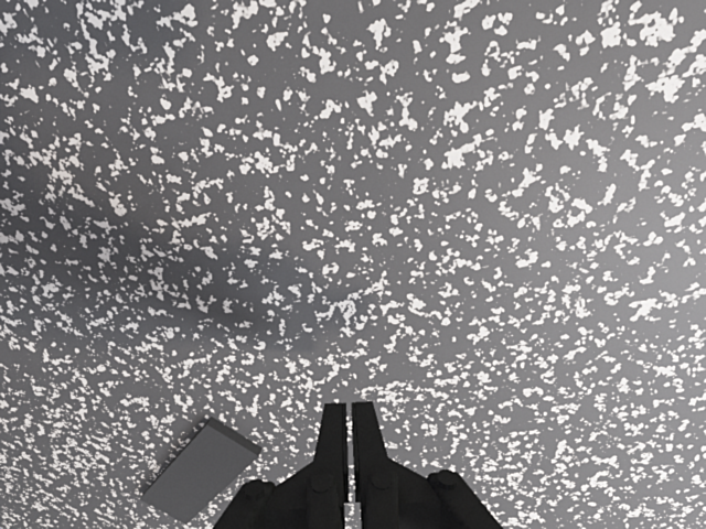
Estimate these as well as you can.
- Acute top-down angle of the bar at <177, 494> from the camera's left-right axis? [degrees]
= 51
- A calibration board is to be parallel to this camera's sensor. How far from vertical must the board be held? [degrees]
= 66
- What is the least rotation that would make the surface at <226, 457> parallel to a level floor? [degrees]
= 0
